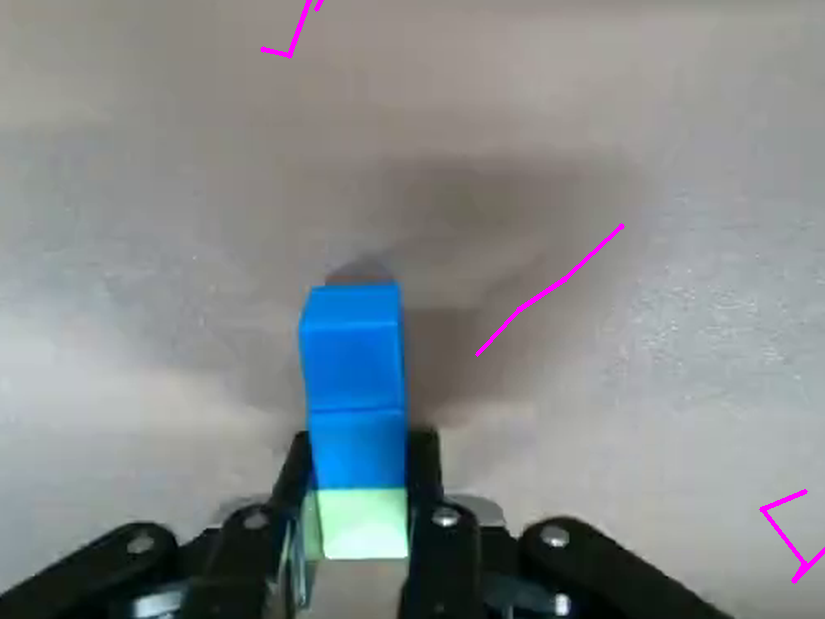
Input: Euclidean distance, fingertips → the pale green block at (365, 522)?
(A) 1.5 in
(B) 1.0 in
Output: B
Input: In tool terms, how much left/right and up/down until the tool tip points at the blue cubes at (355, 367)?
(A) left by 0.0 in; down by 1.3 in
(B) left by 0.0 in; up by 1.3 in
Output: B
